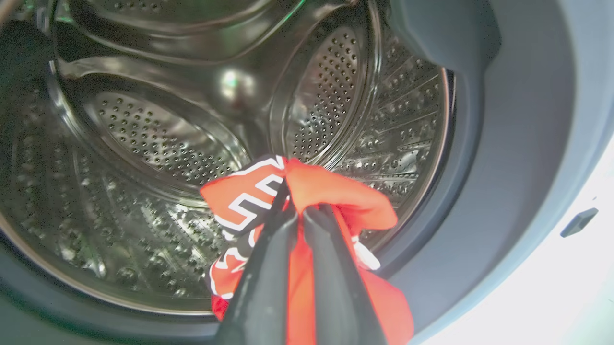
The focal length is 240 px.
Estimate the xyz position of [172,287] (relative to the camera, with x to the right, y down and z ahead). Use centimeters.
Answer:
(-13.6, 12.5, 24.1)

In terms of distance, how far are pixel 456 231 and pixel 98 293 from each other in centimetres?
29.5

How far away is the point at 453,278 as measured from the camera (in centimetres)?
19.9

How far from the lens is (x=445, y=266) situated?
208 mm

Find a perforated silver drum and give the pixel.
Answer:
[159,139]

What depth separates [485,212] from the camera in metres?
0.180

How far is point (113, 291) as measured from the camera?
18.9 centimetres

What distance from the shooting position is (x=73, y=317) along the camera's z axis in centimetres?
14.4

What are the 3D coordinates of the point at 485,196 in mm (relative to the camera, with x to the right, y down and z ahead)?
(138, 23, 178)

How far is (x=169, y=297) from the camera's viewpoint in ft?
0.751

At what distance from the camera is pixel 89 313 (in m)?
0.159

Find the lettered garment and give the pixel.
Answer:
(336, 196)

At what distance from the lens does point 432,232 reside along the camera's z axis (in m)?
0.230
